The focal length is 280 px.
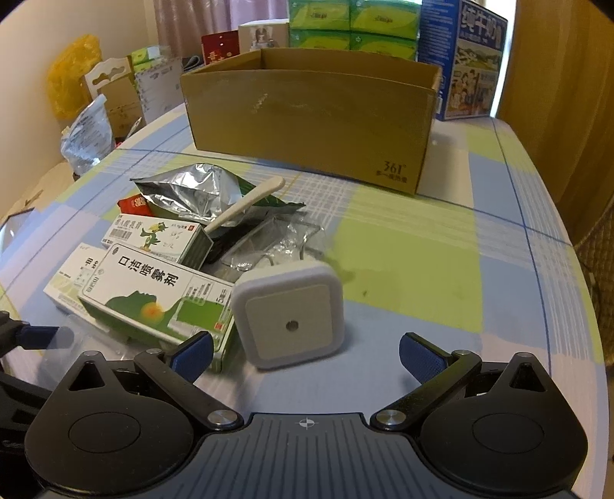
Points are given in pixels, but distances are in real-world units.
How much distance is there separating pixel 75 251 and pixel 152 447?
0.280 meters

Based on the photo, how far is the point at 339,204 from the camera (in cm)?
29.9

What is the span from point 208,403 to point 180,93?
1.486 m

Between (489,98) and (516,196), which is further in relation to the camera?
(489,98)

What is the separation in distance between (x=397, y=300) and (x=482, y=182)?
0.250 metres

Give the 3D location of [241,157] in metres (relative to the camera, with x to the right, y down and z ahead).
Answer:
(-0.088, -0.149, 0.373)

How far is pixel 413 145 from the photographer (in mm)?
260

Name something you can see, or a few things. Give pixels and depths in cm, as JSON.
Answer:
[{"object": "white plug-in light", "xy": [288, 319], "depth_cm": 16.4}, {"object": "large open cardboard box", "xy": [311, 114], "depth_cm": 28.4}]

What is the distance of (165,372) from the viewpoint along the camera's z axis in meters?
0.074

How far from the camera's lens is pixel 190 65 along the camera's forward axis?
3.705 ft

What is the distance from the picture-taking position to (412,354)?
11.6cm

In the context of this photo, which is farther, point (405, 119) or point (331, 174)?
point (331, 174)

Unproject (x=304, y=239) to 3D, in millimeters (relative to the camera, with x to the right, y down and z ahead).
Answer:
(0, -24, 258)

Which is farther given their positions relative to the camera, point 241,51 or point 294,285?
point 241,51

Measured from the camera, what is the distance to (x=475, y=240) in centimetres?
25.8

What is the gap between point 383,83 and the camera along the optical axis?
0.737ft

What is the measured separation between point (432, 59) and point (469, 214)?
0.357 metres

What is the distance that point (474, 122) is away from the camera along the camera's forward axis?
0.487m
